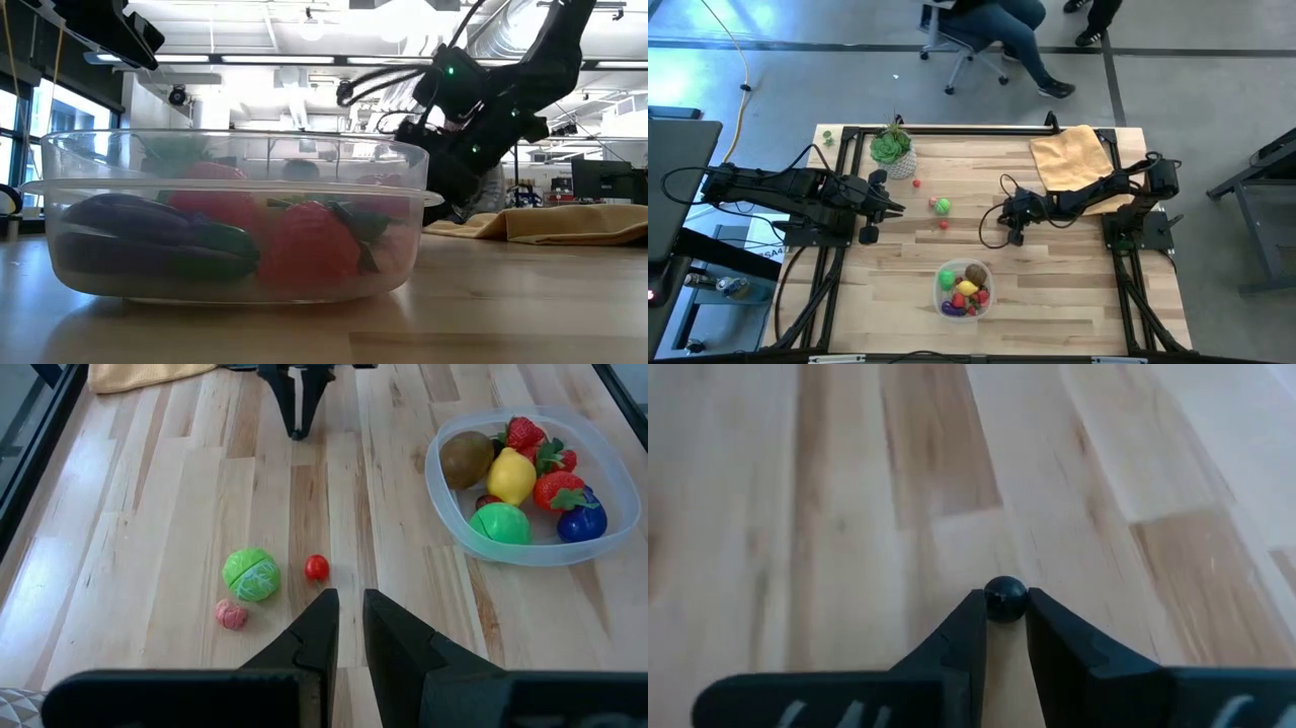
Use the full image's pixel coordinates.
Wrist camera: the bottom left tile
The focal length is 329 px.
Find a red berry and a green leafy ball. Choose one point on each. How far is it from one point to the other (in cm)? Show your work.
Red berry: at (317, 567), depth ≈ 30.1 cm
Green leafy ball: at (250, 575), depth ≈ 27.9 cm
Difference across the image ≈ 5.6 cm
Depth difference = 30.1 - 27.9 = 2.2 cm
Distance = sqrt(difference across the image^2 + depth difference^2) = sqrt(5.6^2 + 2.2^2) = 6.0 cm
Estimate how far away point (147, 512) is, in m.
0.363
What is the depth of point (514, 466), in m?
0.305
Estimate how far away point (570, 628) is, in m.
0.276
